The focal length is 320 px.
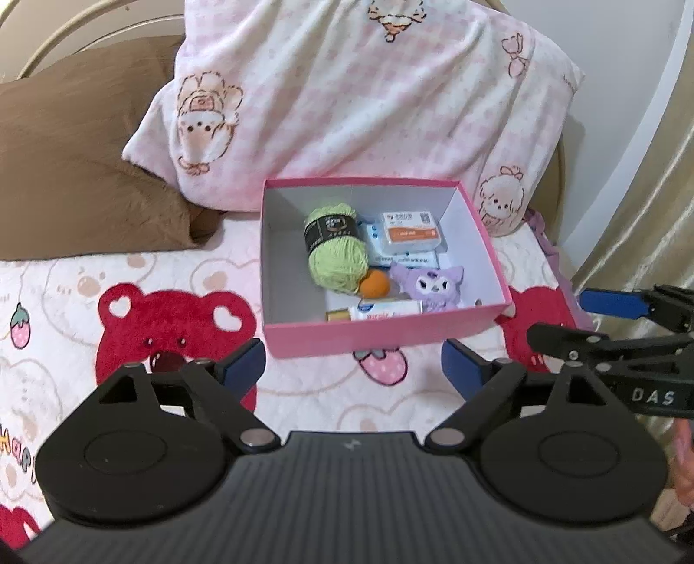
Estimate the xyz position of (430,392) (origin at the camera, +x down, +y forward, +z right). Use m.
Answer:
(0.148, 0.375, 0.095)

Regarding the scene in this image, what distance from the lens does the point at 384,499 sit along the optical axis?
0.148 ft

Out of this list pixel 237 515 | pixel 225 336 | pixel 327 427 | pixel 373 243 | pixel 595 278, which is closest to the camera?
pixel 237 515

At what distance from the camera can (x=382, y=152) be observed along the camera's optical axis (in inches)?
17.05

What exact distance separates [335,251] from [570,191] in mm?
817

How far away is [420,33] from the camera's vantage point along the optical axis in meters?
0.333

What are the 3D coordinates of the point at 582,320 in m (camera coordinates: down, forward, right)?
(0.084, 0.461, 0.401)

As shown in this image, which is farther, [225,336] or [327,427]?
[225,336]

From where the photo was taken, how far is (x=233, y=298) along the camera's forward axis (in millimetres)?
405

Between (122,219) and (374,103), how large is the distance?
0.383 m

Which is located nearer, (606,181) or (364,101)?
(364,101)

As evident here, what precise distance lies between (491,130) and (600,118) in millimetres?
522

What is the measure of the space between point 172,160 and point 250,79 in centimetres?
15.0

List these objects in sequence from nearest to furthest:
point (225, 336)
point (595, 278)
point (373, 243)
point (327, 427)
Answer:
point (327, 427)
point (225, 336)
point (373, 243)
point (595, 278)

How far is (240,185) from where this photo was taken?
0.406 m

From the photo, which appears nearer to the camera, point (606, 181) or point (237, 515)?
point (237, 515)

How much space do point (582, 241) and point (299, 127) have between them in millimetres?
1006

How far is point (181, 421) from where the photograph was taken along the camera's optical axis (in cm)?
6.1

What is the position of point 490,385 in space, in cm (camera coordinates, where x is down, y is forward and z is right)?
(3.1, 8.1, 3.8)

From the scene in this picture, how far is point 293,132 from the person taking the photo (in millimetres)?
387

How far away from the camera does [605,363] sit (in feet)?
0.315

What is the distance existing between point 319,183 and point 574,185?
801 millimetres

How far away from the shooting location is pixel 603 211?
80.5 centimetres
